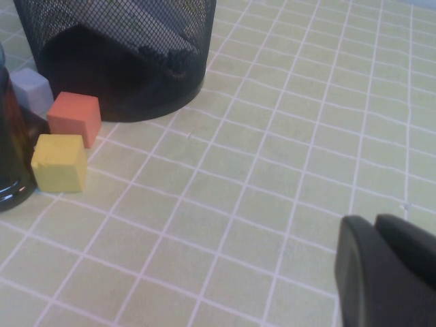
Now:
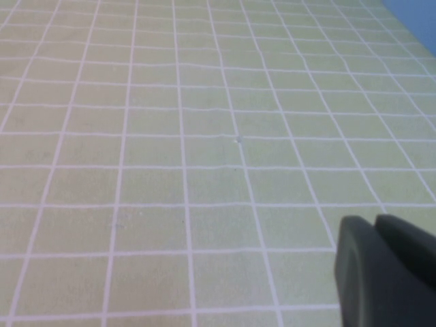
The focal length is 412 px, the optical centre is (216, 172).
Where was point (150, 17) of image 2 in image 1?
[350, 54]
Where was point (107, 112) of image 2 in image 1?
[294, 146]
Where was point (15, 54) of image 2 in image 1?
[232, 71]
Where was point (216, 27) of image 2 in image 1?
[412, 78]
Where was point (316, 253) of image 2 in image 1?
out of view
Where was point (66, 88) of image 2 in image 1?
[266, 114]
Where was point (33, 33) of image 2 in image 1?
[249, 52]
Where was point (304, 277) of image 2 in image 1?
out of view
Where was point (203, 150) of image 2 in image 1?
[369, 207]
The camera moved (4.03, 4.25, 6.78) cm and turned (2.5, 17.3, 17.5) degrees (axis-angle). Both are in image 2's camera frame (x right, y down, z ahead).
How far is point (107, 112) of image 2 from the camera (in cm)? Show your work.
Same point in image 1: (294, 146)
Lens distortion: small
Without the rotation = (294, 146) rotated by (-2.5, -17.3, -17.5) degrees = (162, 161)
Disparity in x = 162 − 107 = 55 px
Pixels from centre = 162 − 216 = -54 px
Depth = (focal length × move right − pixels from centre × move ahead) ÷ disparity = (412 × 4.03 − (-54) × 6.78) ÷ 55 = (1660.36 − (-366.12)) ÷ 55 = 2026.48 ÷ 55 = 36.8 cm
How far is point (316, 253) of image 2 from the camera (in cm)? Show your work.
Same point in image 1: out of view, so can't triangulate
Estimated depth ≈ 28.1 cm
